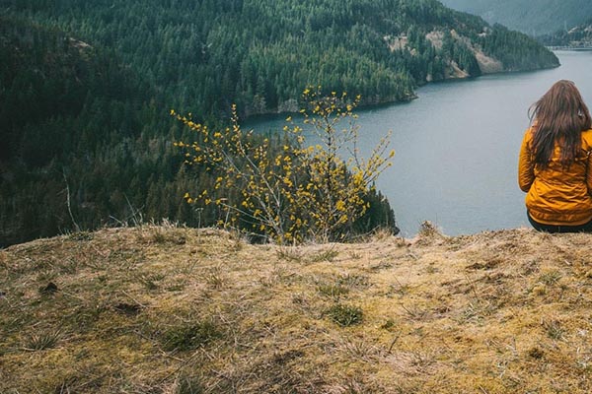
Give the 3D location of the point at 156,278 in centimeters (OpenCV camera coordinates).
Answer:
(-154, 90, 562)

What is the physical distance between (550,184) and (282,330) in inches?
163

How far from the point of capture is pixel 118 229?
7.63 metres

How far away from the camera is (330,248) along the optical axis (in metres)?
6.91

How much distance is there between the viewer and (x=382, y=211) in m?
52.8

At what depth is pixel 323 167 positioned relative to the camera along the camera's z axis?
1431 centimetres

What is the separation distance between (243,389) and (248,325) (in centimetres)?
90

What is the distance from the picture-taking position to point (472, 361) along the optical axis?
373 cm

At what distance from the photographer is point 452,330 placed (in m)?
4.21

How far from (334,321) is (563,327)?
6.01ft

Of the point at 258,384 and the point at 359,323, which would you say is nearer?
the point at 258,384

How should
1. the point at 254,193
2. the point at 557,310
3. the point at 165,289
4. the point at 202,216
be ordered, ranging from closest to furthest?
the point at 557,310, the point at 165,289, the point at 254,193, the point at 202,216

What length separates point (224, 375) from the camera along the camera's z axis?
3.81 meters

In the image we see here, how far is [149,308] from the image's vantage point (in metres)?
4.91

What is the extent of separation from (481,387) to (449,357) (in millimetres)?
422

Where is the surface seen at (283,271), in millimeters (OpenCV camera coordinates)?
(-138, 832, 5691)

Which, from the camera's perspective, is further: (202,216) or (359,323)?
(202,216)

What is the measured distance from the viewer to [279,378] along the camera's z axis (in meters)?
3.75

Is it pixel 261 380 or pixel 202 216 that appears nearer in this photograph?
pixel 261 380

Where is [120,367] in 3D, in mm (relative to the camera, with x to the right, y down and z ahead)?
(-1373, 1342, 3994)

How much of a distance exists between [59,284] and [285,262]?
255cm

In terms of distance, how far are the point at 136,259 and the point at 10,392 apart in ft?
8.92

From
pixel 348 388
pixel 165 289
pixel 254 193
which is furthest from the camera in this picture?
pixel 254 193
